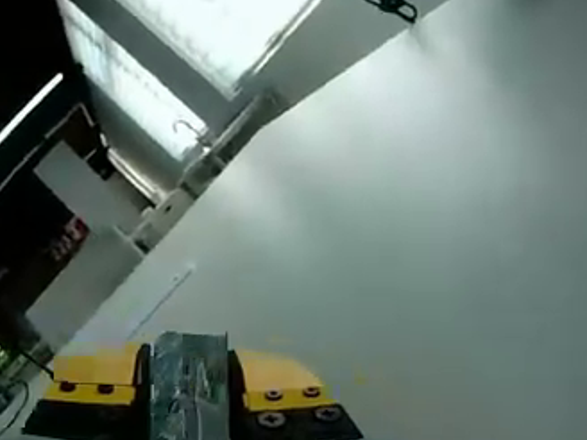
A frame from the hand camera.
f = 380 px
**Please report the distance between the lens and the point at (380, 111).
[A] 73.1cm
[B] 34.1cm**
B

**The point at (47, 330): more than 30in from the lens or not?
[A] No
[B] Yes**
B

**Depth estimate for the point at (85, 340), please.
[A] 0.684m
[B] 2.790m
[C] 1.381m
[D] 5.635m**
A

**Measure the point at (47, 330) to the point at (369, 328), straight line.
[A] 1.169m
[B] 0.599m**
A

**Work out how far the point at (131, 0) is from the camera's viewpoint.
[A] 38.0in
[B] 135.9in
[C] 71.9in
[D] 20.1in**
C

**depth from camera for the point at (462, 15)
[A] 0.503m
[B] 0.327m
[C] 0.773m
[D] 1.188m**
B

